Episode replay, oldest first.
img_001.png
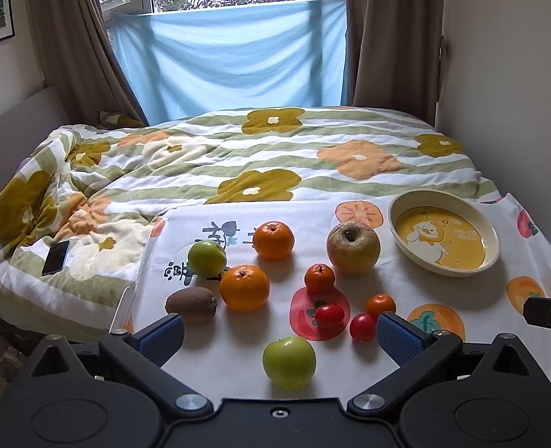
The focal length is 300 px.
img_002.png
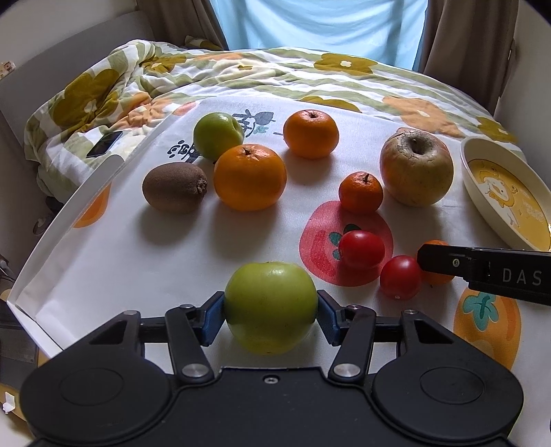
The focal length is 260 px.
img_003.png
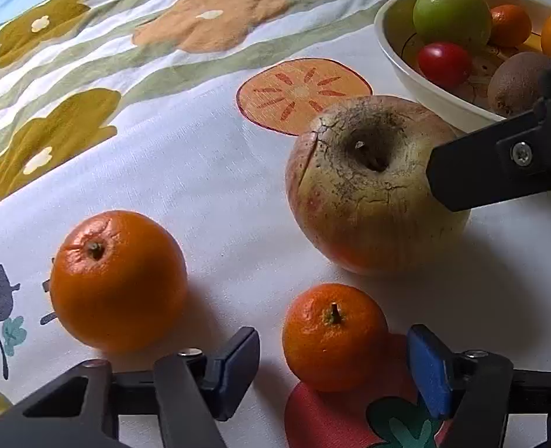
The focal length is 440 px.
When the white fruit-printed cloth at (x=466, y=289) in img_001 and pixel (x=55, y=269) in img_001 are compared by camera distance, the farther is pixel (x=55, y=269) in img_001.
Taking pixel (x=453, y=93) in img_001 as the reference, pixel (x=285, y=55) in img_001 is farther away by 24.7 cm.
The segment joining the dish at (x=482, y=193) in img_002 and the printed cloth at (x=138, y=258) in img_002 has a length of 32.5 cm.
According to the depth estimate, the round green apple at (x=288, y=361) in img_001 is 26.7 cm from the camera.
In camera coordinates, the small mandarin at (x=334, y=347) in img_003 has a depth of 13.2 cm.
